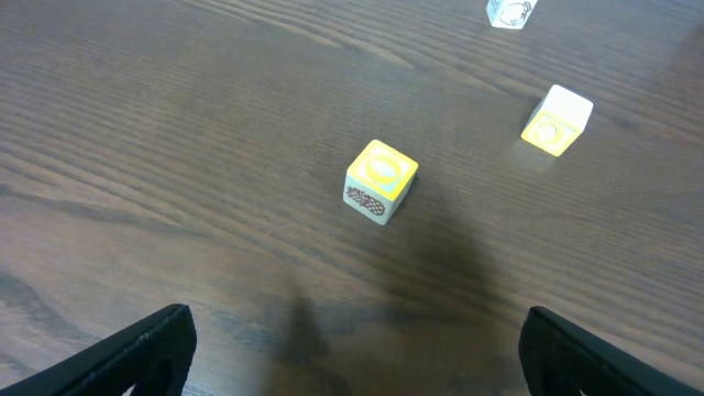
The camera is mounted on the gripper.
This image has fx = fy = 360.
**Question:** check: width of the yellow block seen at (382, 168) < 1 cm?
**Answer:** Nope.

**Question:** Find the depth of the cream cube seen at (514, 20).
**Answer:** From the viewpoint of this photo, the cream cube seen at (514, 20) is 31.7 cm away.

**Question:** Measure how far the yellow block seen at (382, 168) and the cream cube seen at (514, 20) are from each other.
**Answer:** Measured in 3D, the distance from the yellow block seen at (382, 168) to the cream cube seen at (514, 20) is 22.9 cm.

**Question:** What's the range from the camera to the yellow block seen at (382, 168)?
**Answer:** The camera is separated from the yellow block seen at (382, 168) by 19.2 cm.

